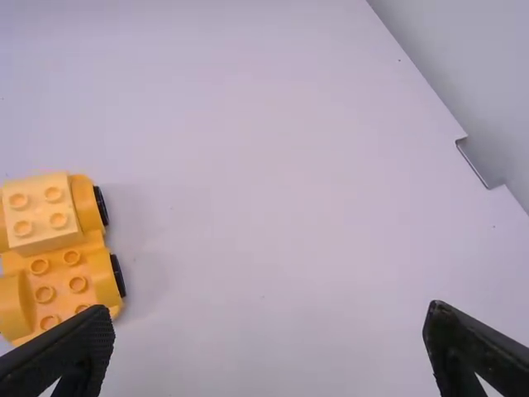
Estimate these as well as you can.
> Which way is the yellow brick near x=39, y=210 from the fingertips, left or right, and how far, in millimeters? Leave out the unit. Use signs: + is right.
-123
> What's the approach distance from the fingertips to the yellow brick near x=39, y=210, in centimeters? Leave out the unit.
8.3
